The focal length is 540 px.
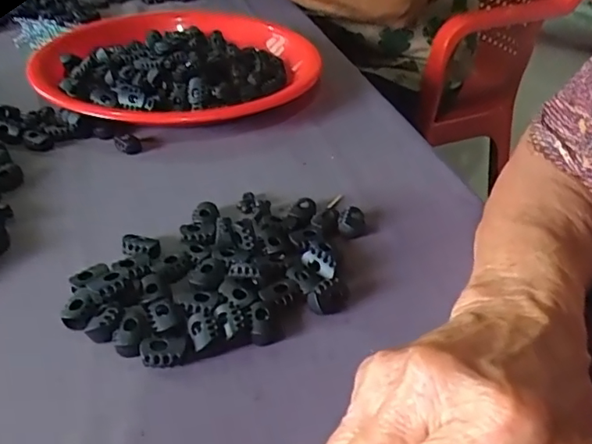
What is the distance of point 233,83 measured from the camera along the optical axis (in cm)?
45.6

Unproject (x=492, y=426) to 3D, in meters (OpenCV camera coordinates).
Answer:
(0.053, 0.056, 0.147)

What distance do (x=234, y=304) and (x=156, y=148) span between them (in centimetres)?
18.6

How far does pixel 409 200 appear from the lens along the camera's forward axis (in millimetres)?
383

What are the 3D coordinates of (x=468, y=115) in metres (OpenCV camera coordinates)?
(0.292, -0.179, 0.923)

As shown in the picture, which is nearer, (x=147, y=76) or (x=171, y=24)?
(x=147, y=76)

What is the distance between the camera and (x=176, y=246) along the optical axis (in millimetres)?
319

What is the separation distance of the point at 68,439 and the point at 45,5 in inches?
22.41

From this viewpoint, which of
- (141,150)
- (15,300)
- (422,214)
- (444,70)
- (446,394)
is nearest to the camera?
(446,394)

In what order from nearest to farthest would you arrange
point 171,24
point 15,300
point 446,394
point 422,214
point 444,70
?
1. point 446,394
2. point 15,300
3. point 422,214
4. point 171,24
5. point 444,70

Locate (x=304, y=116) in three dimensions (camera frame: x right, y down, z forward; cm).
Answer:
(0.7, -9.0, 46.7)

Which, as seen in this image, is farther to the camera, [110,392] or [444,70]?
[444,70]

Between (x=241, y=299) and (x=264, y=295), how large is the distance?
1.3cm

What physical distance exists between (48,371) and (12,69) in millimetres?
366

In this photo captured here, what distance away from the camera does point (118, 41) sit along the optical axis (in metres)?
0.54

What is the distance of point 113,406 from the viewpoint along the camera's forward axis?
24.1 centimetres

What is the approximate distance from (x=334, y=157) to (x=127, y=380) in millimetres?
237

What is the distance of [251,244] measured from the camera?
31.5 cm

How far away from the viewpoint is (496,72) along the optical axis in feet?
3.09

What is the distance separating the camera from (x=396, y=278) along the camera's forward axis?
31.7 cm

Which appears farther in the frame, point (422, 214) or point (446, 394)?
point (422, 214)

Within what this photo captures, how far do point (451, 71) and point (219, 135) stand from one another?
1.584ft

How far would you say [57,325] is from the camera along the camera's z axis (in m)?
0.28
